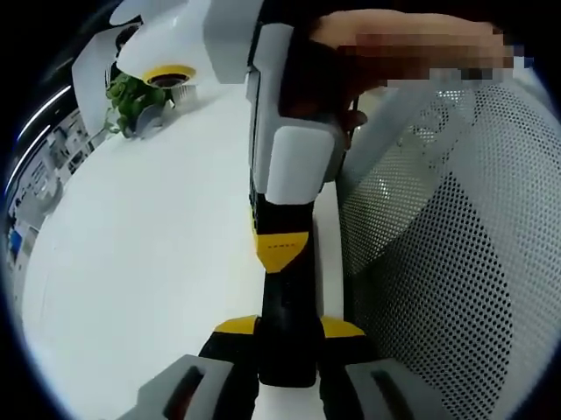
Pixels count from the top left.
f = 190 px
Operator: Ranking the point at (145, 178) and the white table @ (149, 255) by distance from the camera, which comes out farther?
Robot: point at (145, 178)
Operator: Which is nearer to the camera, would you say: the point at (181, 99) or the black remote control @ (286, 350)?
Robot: black remote control @ (286, 350)
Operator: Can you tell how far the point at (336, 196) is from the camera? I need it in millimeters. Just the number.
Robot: 203
